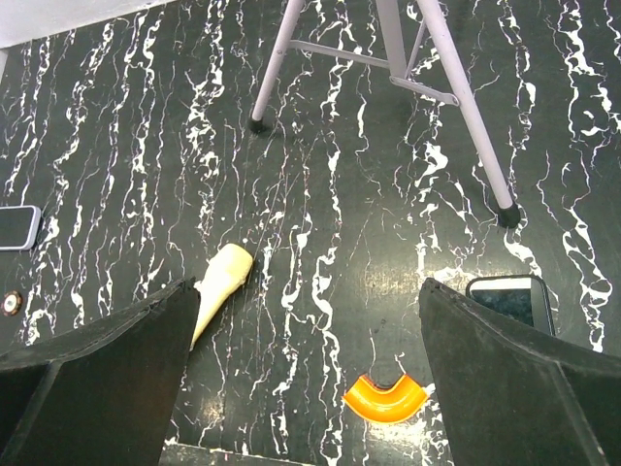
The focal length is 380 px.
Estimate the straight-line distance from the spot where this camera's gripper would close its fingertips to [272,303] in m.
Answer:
0.33

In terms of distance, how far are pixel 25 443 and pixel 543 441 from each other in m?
0.09

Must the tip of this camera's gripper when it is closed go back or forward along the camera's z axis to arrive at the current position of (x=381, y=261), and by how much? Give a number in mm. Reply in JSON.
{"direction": "forward", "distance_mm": 292}

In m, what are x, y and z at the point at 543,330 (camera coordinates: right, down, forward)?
(0.227, 0.091, 0.368)

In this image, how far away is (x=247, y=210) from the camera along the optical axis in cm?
51.4

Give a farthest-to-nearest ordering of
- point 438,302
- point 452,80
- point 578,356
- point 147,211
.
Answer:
1. point 147,211
2. point 452,80
3. point 438,302
4. point 578,356

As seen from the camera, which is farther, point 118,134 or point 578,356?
point 118,134

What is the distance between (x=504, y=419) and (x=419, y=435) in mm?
350

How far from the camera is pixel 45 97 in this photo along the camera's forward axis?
716 mm

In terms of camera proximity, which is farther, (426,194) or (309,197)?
(309,197)

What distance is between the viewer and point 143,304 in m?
0.11

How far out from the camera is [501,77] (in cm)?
44.9

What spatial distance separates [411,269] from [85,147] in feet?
1.90

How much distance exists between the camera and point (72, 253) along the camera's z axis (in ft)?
1.96

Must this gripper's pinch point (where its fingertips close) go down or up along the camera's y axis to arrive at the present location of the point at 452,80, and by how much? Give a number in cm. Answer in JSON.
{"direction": "up", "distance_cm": 14.9}

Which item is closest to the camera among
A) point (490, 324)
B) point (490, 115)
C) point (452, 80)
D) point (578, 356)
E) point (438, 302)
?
point (578, 356)

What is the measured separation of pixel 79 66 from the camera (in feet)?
2.32

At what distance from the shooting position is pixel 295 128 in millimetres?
522

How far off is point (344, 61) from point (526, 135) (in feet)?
0.83

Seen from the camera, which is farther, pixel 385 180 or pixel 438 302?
pixel 385 180

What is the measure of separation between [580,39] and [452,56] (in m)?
0.25

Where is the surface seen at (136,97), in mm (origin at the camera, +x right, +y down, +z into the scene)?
(-295, -235, 636)

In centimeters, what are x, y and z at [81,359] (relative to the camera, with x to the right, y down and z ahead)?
(-4.5, 2.4, 7.4)

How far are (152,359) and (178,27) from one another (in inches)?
27.27

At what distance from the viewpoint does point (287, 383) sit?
1.445 feet

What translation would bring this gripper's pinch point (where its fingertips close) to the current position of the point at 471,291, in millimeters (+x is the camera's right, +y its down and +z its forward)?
(169, 38, 248)

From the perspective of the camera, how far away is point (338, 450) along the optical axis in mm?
407
